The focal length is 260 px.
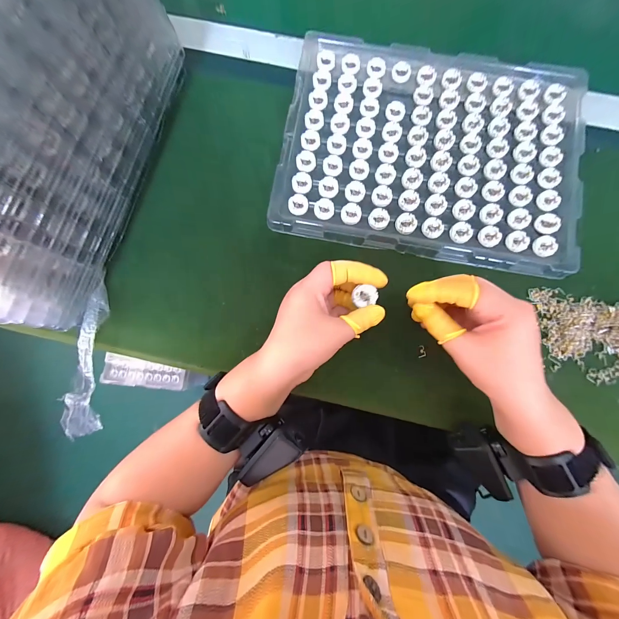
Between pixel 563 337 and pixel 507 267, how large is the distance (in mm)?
95

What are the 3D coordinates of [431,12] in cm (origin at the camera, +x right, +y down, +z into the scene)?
(28.7, -69.6, 61.6)

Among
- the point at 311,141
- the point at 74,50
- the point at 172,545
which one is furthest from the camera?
the point at 311,141

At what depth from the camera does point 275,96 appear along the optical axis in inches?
13.51

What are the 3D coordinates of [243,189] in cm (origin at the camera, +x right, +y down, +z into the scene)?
(-7.7, -13.9, 30.4)

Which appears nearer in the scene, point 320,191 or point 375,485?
point 375,485

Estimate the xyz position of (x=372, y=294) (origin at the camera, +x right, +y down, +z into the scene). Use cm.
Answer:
(5.8, -1.4, 24.2)

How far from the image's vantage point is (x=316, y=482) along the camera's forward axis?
0.783ft

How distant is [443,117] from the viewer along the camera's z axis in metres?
0.32

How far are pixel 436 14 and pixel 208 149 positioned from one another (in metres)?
0.72

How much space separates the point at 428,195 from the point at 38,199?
372mm

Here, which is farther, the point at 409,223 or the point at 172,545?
the point at 409,223

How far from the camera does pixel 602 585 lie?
0.611 ft

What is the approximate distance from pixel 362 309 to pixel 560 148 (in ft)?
1.07

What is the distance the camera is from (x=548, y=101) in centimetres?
32.0

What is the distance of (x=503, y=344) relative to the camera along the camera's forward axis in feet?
0.63

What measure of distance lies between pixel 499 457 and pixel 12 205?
1.435 feet

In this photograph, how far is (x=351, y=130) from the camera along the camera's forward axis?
0.32 metres

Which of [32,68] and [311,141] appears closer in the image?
[32,68]

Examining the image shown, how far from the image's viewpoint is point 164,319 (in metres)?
0.29

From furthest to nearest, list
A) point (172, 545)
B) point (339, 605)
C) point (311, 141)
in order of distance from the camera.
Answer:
point (311, 141), point (172, 545), point (339, 605)

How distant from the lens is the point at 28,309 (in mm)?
226

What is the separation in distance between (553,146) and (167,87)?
0.46 m
